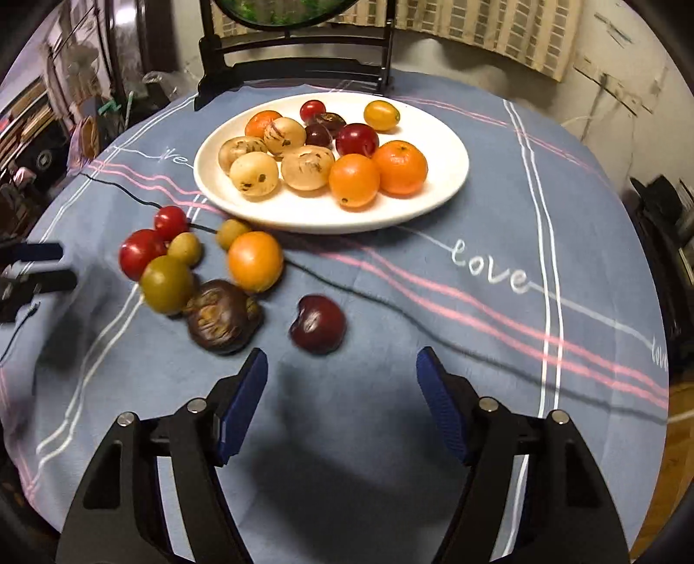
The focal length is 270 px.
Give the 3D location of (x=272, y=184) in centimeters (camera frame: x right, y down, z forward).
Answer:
(-5.6, -7.7, 19.4)

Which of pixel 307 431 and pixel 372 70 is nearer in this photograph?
pixel 307 431

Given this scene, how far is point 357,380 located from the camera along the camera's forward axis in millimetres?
137

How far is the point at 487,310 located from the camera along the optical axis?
0.156 m

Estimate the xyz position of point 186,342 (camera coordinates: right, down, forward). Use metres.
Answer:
(-0.102, 0.039, 0.148)

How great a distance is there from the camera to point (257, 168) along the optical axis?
0.178 m

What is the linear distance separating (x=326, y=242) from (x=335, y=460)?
13.9cm

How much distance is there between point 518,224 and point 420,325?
0.463 feet

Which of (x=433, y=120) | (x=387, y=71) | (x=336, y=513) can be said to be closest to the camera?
(x=336, y=513)

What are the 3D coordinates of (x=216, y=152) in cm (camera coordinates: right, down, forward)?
(-12.7, -13.2, 22.2)

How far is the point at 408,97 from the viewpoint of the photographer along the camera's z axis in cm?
34.2

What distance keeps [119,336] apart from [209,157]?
0.585 ft

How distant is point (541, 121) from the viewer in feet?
1.092

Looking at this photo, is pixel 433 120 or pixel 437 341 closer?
pixel 437 341

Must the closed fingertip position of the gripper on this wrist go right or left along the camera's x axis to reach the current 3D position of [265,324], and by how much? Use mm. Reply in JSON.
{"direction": "left", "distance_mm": 48}

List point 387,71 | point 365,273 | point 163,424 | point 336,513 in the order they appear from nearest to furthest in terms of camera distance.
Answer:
1. point 163,424
2. point 336,513
3. point 365,273
4. point 387,71

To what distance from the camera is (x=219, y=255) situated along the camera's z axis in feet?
0.595

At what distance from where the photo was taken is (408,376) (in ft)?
0.440

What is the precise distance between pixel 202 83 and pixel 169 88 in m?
0.724

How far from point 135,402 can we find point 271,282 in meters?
0.127

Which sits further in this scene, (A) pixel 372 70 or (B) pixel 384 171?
(A) pixel 372 70

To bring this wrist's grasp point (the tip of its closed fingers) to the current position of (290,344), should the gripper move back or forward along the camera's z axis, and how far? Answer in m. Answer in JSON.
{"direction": "forward", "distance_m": 0.020}

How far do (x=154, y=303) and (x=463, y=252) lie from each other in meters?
0.216

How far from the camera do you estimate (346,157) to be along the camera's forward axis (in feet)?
0.577

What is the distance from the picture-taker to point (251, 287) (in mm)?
151

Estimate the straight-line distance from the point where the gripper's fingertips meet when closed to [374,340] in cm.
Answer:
2.3

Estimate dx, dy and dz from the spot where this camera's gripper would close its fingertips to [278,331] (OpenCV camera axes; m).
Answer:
(-0.040, -0.008, 0.024)
